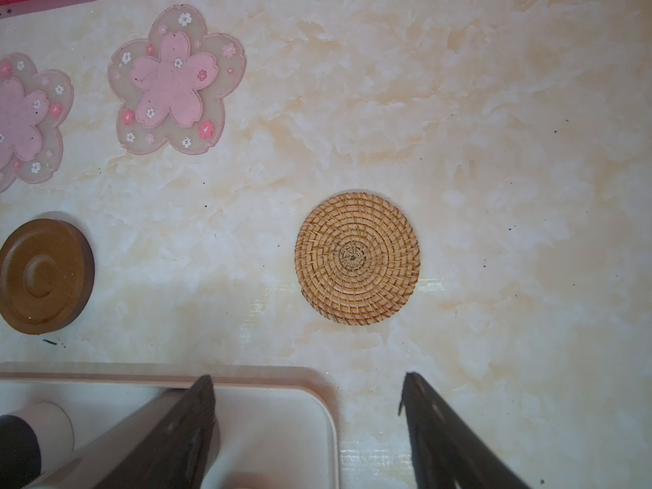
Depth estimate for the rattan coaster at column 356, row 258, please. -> 24.1 centimetres or so.
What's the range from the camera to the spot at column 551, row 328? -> Looks like 23.0 centimetres.
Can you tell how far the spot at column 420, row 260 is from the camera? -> That's 24.2 centimetres.
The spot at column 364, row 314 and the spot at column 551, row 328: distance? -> That's roughly 14.4 centimetres.
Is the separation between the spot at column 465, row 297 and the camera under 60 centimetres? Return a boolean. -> True
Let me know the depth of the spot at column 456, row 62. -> Roughly 24.9 centimetres.
